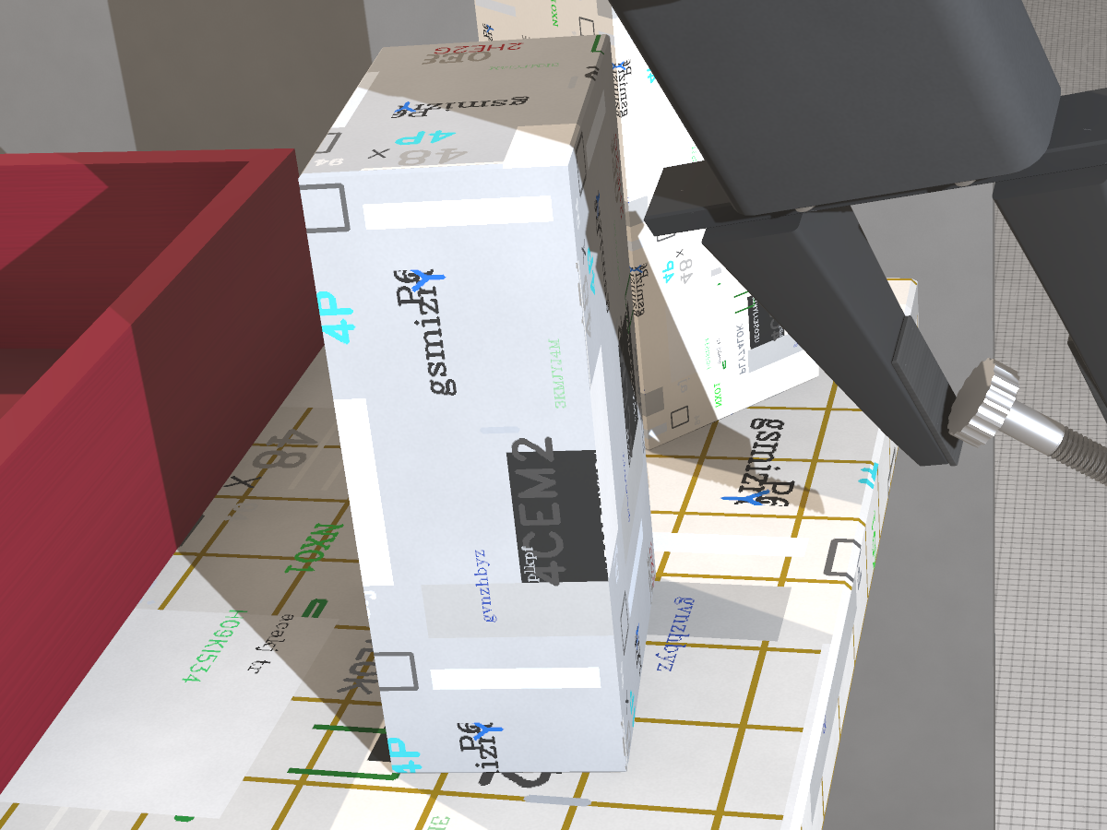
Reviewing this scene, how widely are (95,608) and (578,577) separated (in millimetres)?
163

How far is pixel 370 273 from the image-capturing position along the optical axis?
456mm

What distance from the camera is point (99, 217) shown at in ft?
2.431

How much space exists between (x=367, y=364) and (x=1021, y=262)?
233.7 cm

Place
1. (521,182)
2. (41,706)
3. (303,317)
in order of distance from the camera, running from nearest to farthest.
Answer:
(521,182) < (41,706) < (303,317)

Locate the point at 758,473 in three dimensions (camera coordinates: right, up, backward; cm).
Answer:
(6.3, -1.8, -64.0)

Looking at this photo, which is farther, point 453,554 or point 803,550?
point 803,550

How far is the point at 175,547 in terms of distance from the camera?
63.1cm

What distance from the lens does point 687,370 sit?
0.658 meters

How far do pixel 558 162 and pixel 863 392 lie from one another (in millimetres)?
85

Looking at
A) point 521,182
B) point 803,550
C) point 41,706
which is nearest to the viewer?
point 521,182

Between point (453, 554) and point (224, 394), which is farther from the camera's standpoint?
point (224, 394)

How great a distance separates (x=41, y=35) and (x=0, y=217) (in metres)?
0.440

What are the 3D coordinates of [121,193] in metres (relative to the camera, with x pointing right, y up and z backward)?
(-0.152, 0.078, -0.735)

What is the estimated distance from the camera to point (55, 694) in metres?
0.556

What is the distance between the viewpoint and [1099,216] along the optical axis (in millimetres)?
391

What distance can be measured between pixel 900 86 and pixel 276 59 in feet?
2.603

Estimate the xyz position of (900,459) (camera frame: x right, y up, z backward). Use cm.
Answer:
(19.2, -2.5, -115.2)

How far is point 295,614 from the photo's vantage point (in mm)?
591

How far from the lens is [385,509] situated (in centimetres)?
48.3

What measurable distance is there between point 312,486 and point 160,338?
73 mm

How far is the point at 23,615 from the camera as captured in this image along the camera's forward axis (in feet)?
1.764
